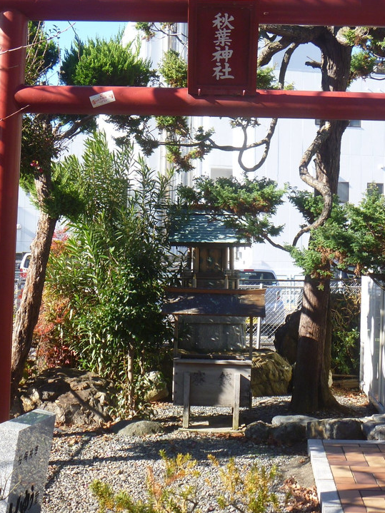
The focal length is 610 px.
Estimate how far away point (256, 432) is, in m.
6.910
